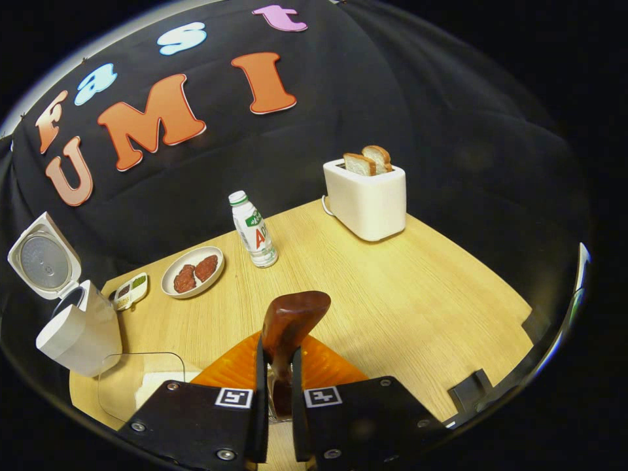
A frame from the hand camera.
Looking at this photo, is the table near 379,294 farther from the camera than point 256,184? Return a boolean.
False
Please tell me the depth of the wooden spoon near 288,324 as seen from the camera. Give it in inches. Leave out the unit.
3.2
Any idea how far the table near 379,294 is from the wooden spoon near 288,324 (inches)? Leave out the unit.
11.5
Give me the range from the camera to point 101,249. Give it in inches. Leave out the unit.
22.7
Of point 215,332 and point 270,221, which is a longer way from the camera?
point 270,221
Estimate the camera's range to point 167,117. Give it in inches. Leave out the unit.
17.6
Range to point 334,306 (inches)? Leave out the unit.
13.3
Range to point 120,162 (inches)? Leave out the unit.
17.8
